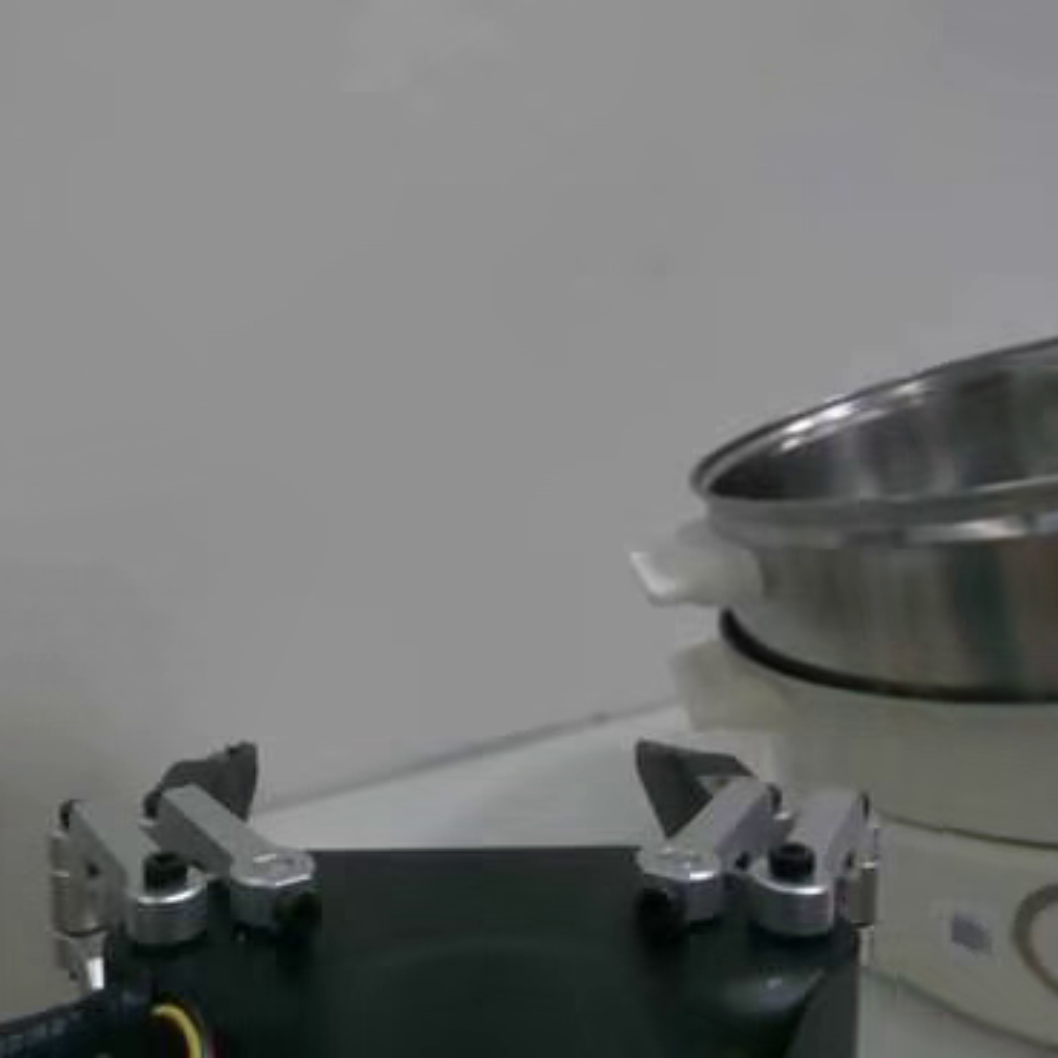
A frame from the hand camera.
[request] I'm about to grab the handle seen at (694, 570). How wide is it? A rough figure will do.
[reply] I'd estimate 0.04 m.
